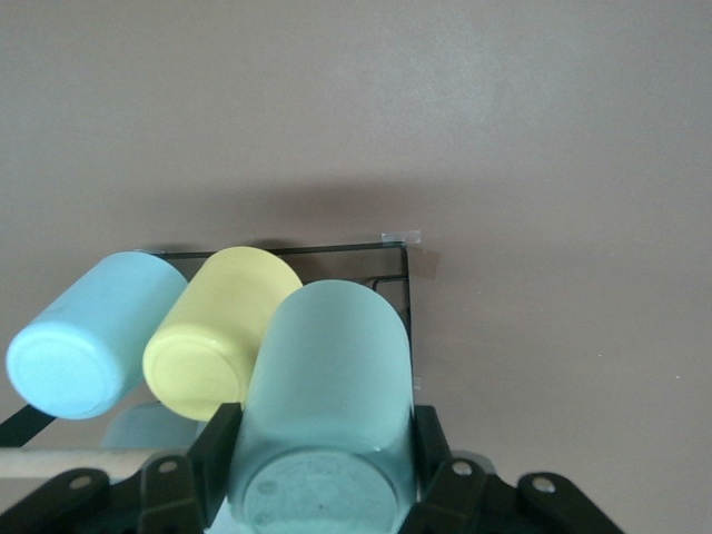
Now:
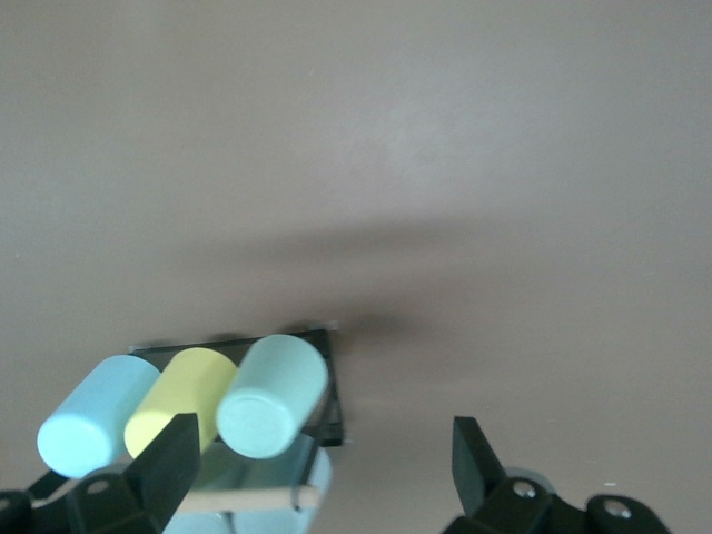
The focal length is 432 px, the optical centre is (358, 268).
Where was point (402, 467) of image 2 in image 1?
[477, 423]
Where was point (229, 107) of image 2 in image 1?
out of view
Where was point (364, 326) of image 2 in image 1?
[455, 241]
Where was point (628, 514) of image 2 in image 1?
on the gripper
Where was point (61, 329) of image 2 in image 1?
[46, 221]
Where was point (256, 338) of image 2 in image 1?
[308, 248]
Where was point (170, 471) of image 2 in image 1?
on the gripper
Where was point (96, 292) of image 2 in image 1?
[93, 171]
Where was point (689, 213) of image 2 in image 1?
out of view
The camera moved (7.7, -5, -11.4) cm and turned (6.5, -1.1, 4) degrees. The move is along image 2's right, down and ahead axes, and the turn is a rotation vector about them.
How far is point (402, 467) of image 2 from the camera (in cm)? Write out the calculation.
Match in image 1: (477, 423)
Lens distortion: small
Corrected for the turn = (477, 423) rotated by (-6.5, 1.1, -4) degrees = (505, 472)
Parallax in x = 505 - 402 = 103 px
Pixels from centre = 505 - 358 = 147 px
Depth = (focal length * move right - pixels from centre * move ahead) / parallax = (432 * 7.7 - 147 * (-11.4)) / 103 = (3326.4 - (-1675.8)) / 103 = 5002.2 / 103 = 48.6 cm
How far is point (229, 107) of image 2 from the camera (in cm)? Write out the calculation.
Match in image 1: out of view, so can't triangulate
Depth ~ 42.0 cm
